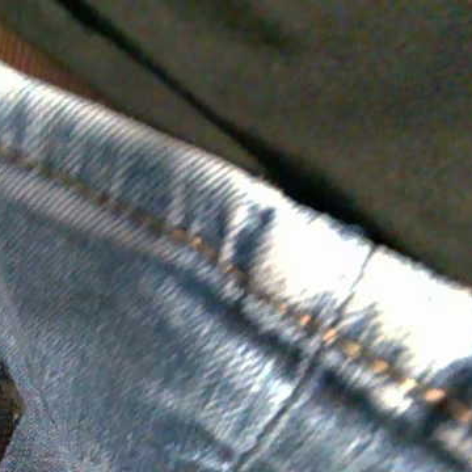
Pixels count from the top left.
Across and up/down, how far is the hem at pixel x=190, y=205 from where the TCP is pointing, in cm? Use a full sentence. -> The lateral and vertical move bringing the gripper in line with the hem at pixel x=190, y=205 is 0.0 cm right and 4.2 cm up.
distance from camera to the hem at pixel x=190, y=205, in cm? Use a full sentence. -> The camera is separated from the hem at pixel x=190, y=205 by 8.1 cm.
